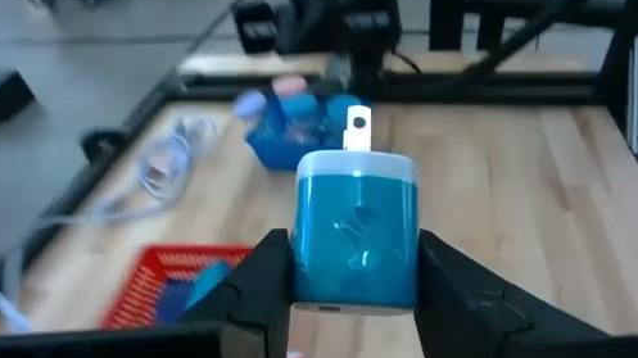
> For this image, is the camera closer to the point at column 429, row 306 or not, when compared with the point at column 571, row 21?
yes
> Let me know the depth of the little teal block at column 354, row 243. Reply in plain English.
The little teal block at column 354, row 243 sits 0.089 m from the camera.
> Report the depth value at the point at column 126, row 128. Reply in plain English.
The range from the camera to the point at column 126, row 128 is 0.668 m.
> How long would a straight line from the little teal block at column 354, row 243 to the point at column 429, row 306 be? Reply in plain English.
The estimated distance from the point at column 429, row 306 to the little teal block at column 354, row 243 is 0.021 m.
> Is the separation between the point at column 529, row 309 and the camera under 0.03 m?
no
